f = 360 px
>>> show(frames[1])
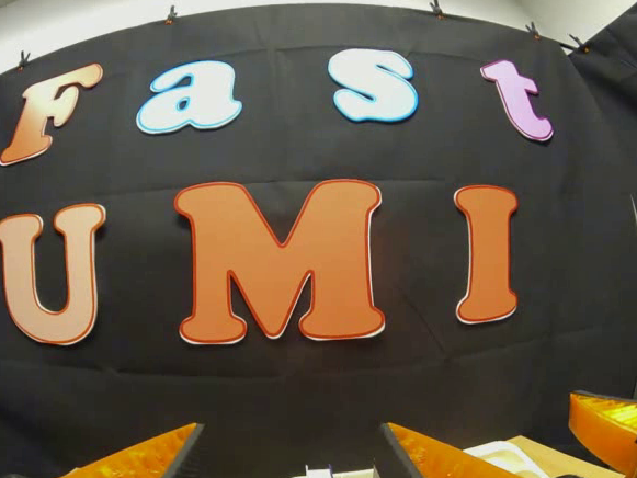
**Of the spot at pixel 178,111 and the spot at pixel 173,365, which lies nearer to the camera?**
the spot at pixel 173,365

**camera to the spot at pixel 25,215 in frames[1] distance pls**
594mm

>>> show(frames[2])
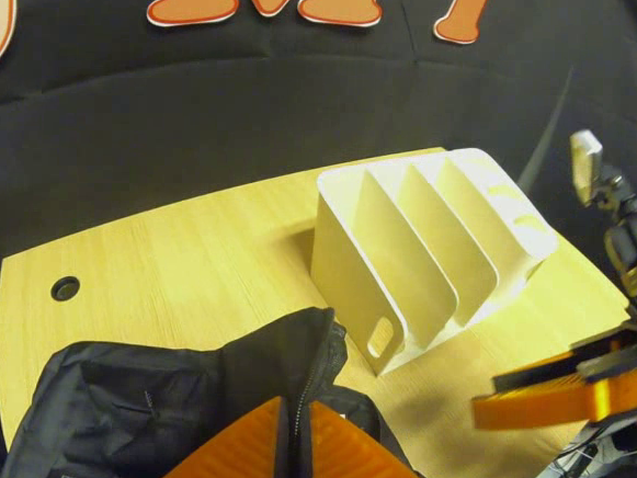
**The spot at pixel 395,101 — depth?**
693mm

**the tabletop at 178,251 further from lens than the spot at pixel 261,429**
yes

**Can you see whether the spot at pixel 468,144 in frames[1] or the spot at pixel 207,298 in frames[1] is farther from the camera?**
the spot at pixel 468,144 in frames[1]

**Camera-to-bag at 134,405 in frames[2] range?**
291mm

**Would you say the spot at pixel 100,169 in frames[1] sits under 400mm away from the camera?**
no

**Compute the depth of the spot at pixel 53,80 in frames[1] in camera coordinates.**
653mm

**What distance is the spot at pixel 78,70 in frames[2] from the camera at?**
339mm

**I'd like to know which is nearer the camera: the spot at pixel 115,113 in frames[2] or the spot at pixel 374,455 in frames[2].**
the spot at pixel 374,455 in frames[2]

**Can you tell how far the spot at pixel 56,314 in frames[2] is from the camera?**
424mm

